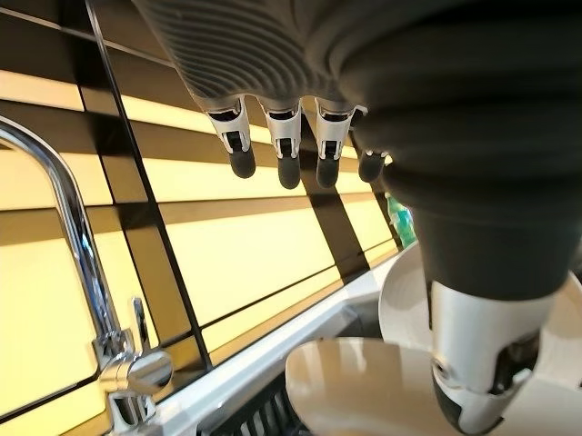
Measured from the camera, the surface at <287, 119> is 15.0 centimetres away.
Of the surface at <513, 257> and the surface at <472, 379>, the lower depth value goes to the surface at <513, 257>.
The surface at <453, 301> has a depth from the camera of 8.2 centimetres.
Looking through the camera, the surface at <413, 324> is about 33.0 centimetres away.
From the look of it, the surface at <167, 16> is 6.8 centimetres from the camera.
The surface at <348, 30> is at a depth of 5.3 centimetres.
A straight line from the surface at <167, 16> to the surface at <513, 257> would be 9.9 centimetres long.
Measured point to point, the surface at <453, 301> and the surface at <348, 30> are 7.3 centimetres apart.
